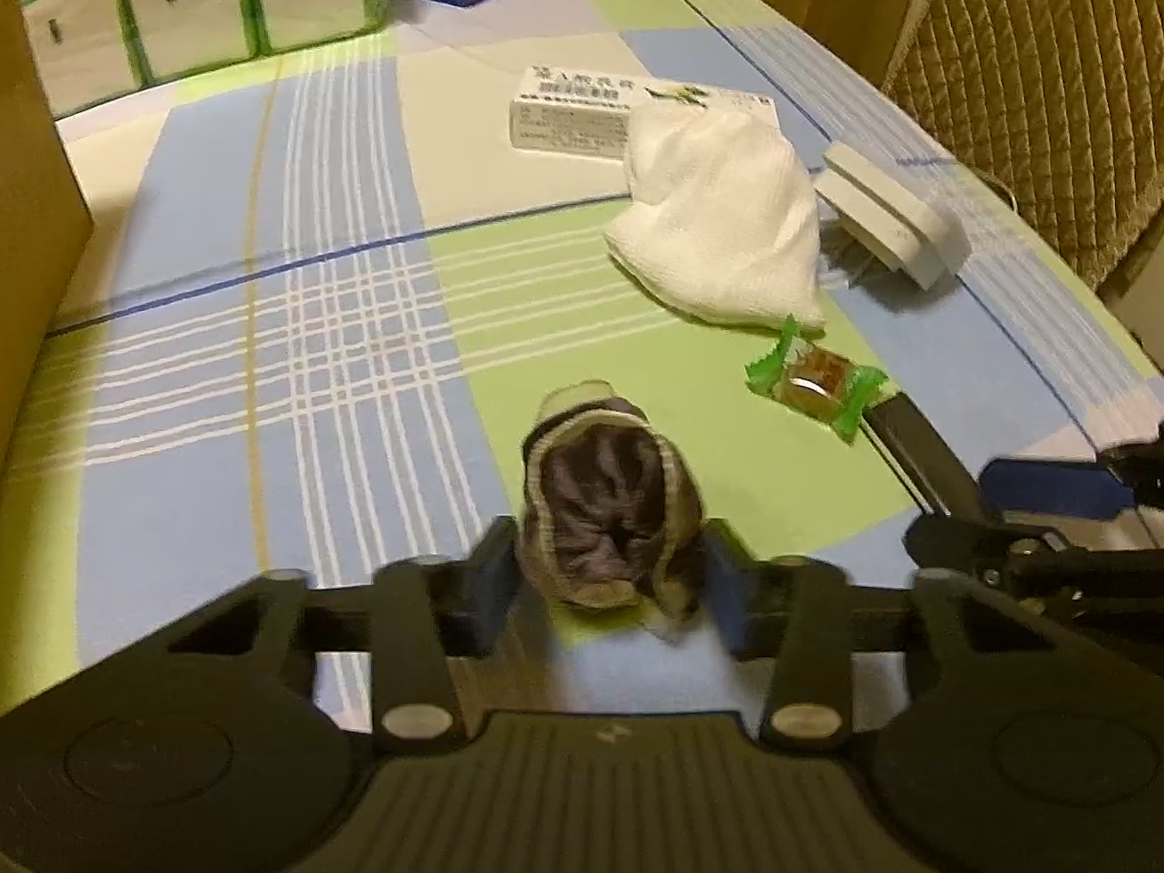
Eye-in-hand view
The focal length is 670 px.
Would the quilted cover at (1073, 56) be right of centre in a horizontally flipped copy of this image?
No
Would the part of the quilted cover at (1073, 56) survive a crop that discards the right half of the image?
No
